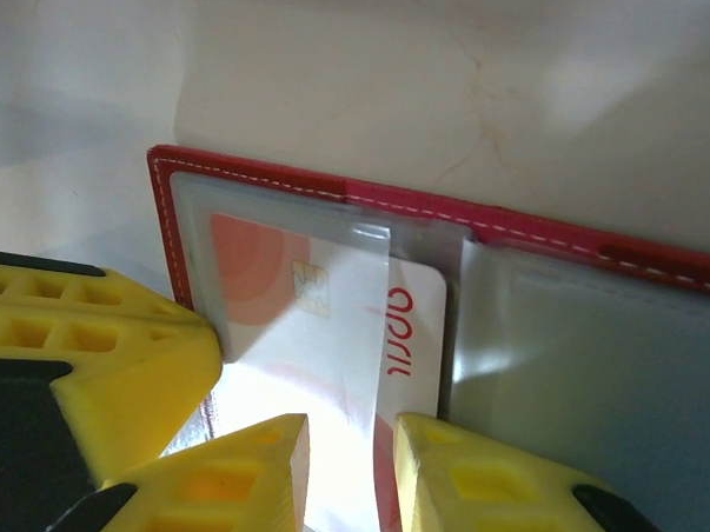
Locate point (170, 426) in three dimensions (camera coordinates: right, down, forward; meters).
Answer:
(-0.043, 0.037, 0.106)

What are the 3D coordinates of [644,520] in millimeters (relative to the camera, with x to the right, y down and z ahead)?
(35, 31, 56)

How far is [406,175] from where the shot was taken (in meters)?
0.078

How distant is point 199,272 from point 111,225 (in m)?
0.054

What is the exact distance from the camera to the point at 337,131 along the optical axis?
0.083 metres

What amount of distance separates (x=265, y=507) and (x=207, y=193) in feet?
0.229

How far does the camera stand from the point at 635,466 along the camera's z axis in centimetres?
7.1

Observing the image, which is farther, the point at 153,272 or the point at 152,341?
the point at 153,272

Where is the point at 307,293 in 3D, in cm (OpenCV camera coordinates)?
(-1.0, 0.6, 9.8)

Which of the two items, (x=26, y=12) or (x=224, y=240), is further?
(x=26, y=12)

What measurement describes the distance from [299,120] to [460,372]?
55 mm

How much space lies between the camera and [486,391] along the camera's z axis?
0.082 meters

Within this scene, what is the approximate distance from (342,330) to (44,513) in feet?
0.234

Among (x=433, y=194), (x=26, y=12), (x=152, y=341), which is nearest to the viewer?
(x=433, y=194)

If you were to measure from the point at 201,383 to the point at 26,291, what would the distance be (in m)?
0.047

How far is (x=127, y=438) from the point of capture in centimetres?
9.5

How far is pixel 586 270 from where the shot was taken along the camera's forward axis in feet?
0.216

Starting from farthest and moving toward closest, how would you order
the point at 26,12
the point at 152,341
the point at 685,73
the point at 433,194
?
the point at 26,12 > the point at 152,341 > the point at 433,194 > the point at 685,73

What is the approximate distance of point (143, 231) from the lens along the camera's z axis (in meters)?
0.139

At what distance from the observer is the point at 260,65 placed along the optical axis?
8.7cm

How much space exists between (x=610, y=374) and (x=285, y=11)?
79 mm

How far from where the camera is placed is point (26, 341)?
0.097 metres

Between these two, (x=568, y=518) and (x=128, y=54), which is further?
(x=128, y=54)
